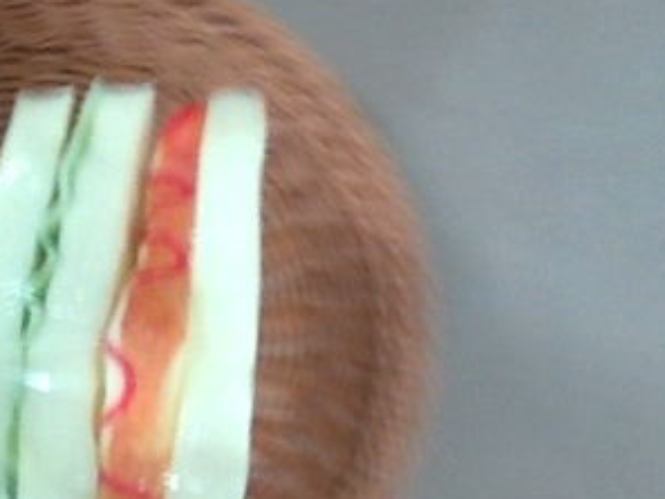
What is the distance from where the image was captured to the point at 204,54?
0.305 m

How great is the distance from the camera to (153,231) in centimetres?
12.9

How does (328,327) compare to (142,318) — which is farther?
(328,327)

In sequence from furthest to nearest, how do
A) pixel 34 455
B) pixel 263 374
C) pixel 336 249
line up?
pixel 263 374 → pixel 336 249 → pixel 34 455

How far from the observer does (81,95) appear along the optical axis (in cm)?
33.3

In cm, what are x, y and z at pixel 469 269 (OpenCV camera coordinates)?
(5.5, 0.9, 37.2)

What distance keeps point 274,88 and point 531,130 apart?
4.58 inches

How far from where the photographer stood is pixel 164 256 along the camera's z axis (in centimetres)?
12.7

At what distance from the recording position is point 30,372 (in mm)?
118

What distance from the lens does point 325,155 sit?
30.8 centimetres

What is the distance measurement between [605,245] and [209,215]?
0.898 feet

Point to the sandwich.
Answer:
(113, 392)

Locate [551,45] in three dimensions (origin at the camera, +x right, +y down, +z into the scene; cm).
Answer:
(8.3, -7.8, 35.5)

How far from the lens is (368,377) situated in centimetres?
33.4

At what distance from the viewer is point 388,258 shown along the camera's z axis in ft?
1.016

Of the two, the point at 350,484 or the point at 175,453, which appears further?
the point at 350,484

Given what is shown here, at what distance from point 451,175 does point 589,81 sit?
0.206 ft

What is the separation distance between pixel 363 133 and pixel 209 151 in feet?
0.559
